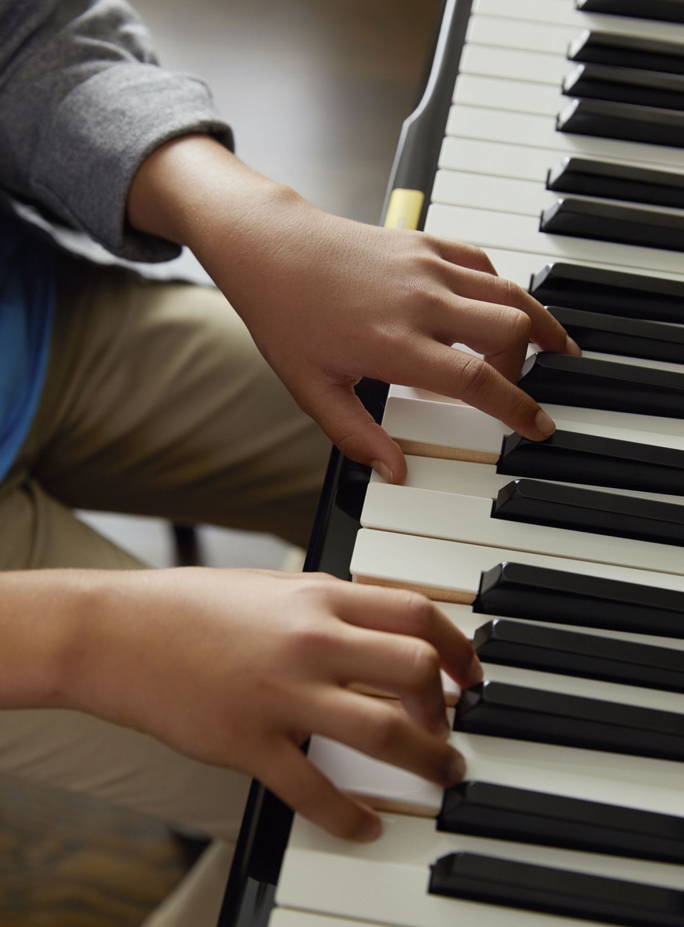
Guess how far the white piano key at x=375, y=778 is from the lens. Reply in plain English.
The estimated depth of the white piano key at x=375, y=778 from the camera is 46.7 cm.

